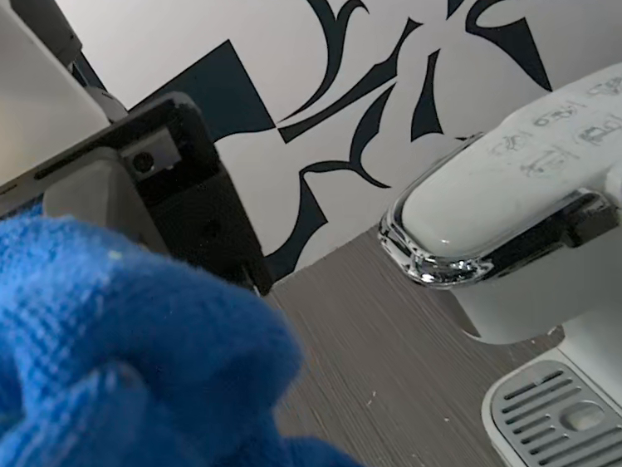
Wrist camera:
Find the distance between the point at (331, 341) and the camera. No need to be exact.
About 70 centimeters.

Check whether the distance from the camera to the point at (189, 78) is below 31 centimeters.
No.

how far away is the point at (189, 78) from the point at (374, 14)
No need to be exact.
About 24 centimeters.

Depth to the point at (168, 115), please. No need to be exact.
About 13 centimeters.

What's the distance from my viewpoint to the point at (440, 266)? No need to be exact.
About 39 centimeters.

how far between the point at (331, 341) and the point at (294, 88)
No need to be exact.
About 30 centimeters.

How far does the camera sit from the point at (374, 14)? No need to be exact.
About 76 centimeters.

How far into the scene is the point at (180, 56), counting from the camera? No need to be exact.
About 69 centimeters.

